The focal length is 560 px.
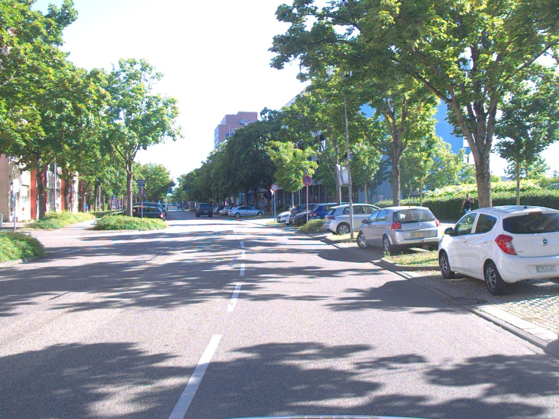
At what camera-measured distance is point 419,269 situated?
13.6m

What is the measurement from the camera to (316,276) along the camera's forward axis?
12.9m

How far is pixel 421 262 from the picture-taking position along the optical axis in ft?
48.3

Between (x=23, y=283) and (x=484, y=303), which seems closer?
(x=484, y=303)

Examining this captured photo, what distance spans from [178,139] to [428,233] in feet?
78.0

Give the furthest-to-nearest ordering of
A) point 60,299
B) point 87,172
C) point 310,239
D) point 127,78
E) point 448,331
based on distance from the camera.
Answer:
point 87,172 → point 127,78 → point 310,239 → point 60,299 → point 448,331

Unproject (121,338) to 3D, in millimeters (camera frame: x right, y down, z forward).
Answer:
(-1909, 1481, 6915)

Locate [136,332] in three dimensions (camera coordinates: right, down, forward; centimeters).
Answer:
(-178, 147, 713)

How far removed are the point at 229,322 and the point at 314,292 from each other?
3.11 metres

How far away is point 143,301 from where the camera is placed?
9.47 m

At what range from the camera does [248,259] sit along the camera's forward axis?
16372 millimetres

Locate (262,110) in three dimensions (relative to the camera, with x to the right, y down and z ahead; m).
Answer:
(-2.13, -12.10, 72.43)

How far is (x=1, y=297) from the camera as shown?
10.5 metres

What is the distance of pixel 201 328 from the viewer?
7219mm

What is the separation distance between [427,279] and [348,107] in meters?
13.9

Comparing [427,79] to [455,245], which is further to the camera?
[427,79]

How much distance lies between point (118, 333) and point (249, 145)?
62004 millimetres

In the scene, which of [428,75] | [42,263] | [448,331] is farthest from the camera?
[42,263]

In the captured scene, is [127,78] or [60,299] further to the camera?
[127,78]

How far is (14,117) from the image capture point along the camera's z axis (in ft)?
70.6

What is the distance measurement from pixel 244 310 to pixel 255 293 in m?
1.64

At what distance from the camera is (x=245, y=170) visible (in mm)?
66611

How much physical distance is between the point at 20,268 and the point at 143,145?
21687 millimetres
